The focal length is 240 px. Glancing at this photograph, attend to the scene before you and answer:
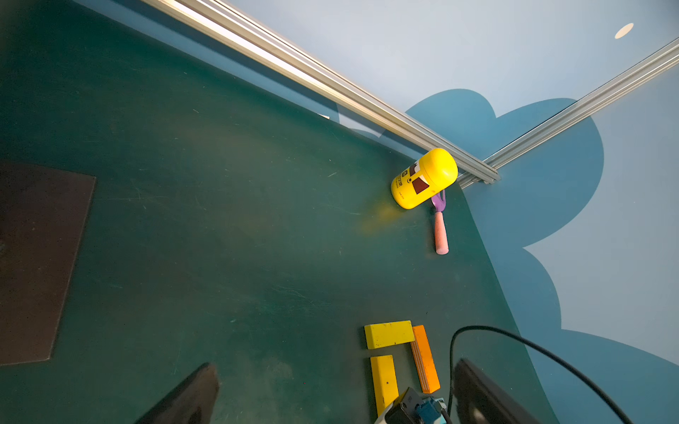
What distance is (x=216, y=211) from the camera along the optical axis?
263 mm

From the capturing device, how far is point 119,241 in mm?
204

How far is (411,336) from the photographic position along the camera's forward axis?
1.154ft

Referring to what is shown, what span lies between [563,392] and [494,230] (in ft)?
1.26

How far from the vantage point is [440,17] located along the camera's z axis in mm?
350

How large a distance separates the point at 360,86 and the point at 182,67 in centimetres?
25.4

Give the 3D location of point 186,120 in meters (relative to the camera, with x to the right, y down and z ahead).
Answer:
(-0.177, -0.117, 0.282)

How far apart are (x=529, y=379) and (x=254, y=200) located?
71.1cm

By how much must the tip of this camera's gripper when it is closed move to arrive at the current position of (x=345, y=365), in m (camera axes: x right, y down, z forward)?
(0.011, 0.107, 0.191)

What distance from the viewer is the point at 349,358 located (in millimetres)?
293

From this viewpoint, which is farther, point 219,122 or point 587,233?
point 587,233

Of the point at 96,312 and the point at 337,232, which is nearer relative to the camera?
the point at 96,312

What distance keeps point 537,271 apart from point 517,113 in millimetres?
372

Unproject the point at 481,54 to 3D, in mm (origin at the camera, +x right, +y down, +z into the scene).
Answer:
(251, -276, 410)

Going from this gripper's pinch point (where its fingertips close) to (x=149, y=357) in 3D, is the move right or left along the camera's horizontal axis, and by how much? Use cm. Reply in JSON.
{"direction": "left", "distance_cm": 14.9}

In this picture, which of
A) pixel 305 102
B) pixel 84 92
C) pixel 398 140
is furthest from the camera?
pixel 398 140

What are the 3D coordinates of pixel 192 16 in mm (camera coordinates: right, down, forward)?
(-158, -217, 262)

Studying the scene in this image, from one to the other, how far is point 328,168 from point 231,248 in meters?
0.21

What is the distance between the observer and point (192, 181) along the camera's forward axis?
26.0cm

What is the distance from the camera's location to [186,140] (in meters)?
0.27

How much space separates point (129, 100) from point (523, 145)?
80.4 centimetres

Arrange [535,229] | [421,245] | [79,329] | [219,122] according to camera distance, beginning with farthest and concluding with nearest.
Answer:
[535,229] > [421,245] > [219,122] > [79,329]

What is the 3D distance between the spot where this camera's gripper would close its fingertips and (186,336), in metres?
0.18

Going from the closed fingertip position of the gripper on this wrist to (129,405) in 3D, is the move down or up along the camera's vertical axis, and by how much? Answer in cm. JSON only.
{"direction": "down", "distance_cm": 7.4}

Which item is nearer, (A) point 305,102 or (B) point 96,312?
(B) point 96,312

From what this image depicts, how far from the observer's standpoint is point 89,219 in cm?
19.8

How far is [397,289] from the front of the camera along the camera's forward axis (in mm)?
391
